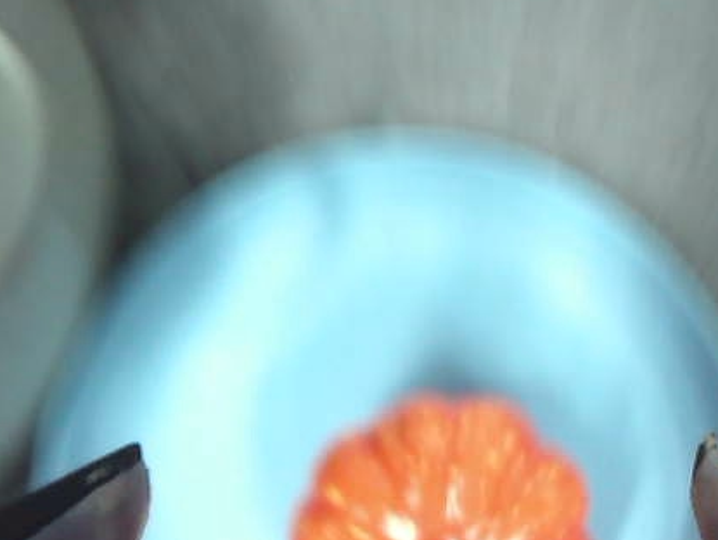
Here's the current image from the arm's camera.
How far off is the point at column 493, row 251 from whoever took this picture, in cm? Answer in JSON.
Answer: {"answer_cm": 24.7}
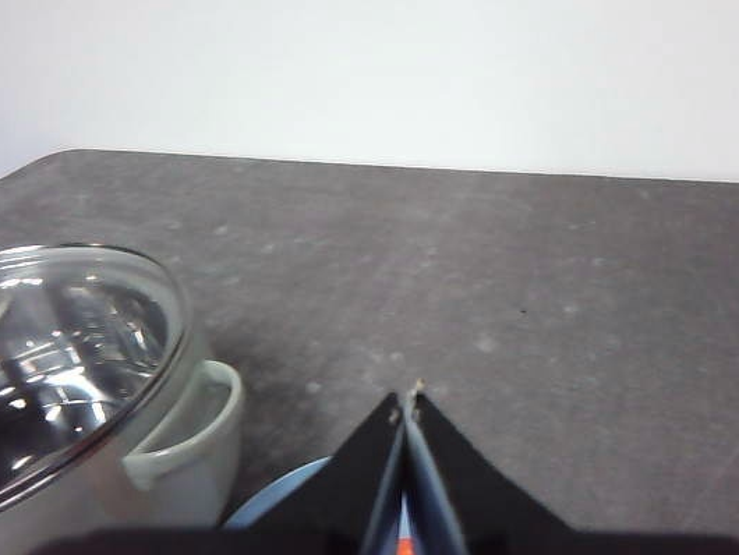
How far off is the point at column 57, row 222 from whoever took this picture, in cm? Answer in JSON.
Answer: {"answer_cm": 80.5}
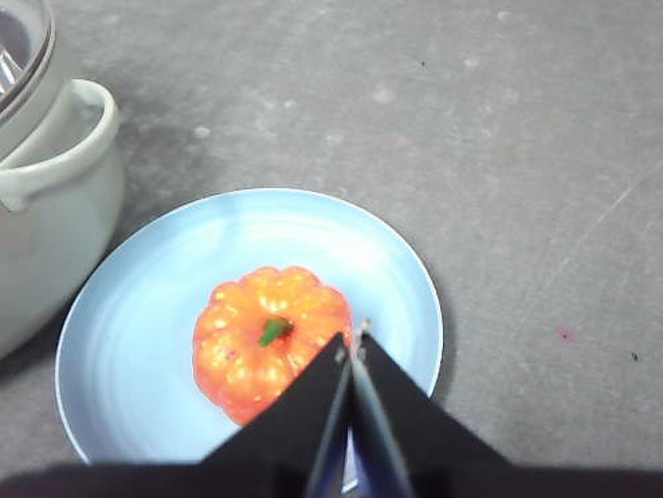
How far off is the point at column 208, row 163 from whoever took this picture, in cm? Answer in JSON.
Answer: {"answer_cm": 43.6}
